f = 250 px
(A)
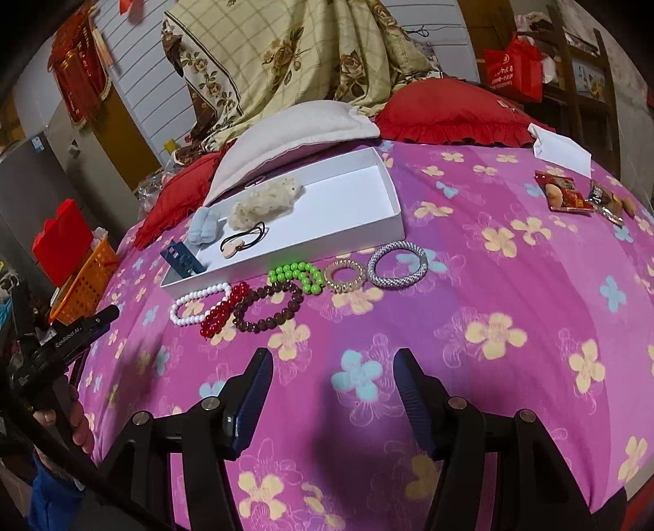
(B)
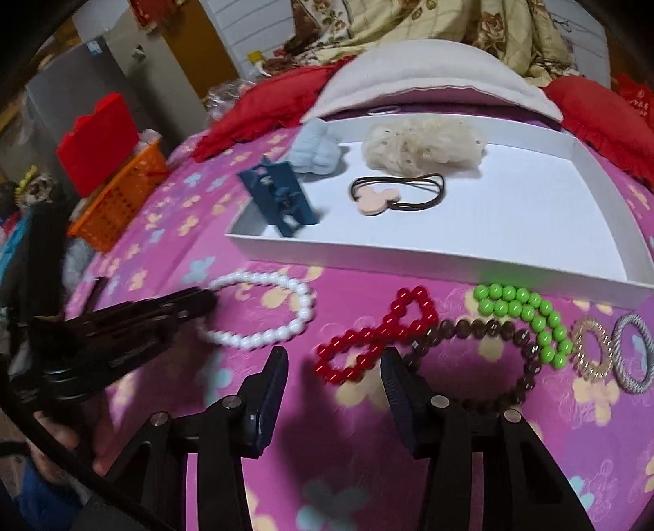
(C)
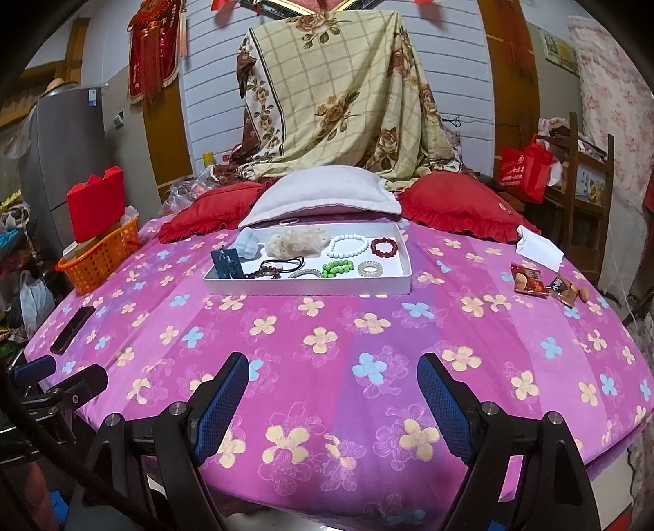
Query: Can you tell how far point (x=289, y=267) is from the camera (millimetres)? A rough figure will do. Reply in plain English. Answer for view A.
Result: Roughly 266 mm from the viewpoint.
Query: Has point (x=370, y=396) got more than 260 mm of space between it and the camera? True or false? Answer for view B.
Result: false
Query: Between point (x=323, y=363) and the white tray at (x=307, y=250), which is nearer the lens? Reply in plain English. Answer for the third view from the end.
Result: Point (x=323, y=363) sits closer.
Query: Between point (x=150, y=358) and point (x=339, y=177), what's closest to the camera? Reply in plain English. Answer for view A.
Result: Going with point (x=150, y=358).
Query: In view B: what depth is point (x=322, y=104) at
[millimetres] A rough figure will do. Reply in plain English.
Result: Maybe 333 mm.
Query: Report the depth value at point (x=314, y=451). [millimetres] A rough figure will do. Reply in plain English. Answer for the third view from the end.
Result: Roughly 146 mm.
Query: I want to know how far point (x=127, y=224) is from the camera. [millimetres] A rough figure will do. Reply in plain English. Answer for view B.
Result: Approximately 418 mm.
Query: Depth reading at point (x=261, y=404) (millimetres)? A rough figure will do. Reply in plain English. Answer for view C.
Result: Around 231 mm.
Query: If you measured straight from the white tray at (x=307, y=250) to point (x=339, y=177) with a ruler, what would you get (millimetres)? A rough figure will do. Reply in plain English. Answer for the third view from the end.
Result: Around 190 mm.
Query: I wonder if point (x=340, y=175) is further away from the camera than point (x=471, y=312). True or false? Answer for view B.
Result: true
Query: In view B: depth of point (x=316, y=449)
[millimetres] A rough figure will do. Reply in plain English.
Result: About 114 mm from the camera.
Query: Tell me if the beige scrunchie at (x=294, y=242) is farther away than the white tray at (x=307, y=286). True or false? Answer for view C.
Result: true
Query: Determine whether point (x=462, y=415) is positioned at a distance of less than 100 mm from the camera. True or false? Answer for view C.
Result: true
